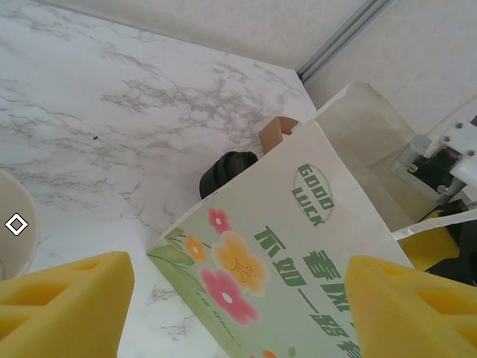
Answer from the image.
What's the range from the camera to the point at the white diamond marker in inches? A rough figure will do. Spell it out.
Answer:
Seven inches
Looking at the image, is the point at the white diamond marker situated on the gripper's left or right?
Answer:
Left
